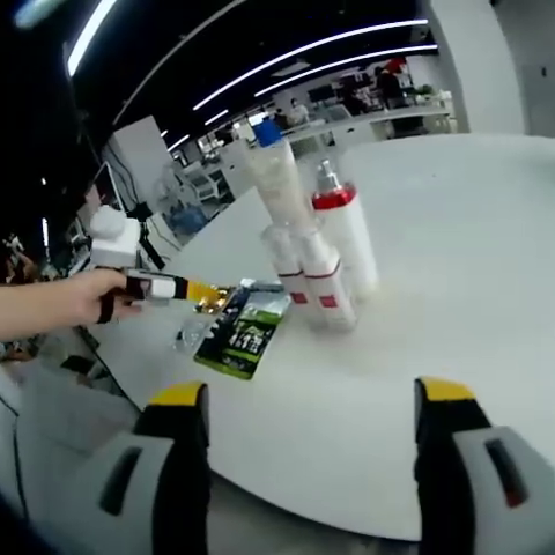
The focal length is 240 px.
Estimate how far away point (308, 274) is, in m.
0.20
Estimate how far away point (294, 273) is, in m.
0.21
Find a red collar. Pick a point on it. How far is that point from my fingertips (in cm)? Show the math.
Where the fingertips would meet: at (330, 374), depth: about 12.8 cm
Red collar: at (333, 199), depth: about 20.3 cm
Ahead = object depth - fingertip depth = 20.3 - 12.8 = 7.5 cm
Right of the fingertips: about 0.9 cm
Down from the fingertips: about -12.2 cm
Straight-line distance = sqrt(ahead^2 + right^2 + down^2) = sqrt(7.5^2 + 0.9^2 + (-12.2)^2) = 14.3 cm
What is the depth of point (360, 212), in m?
0.22
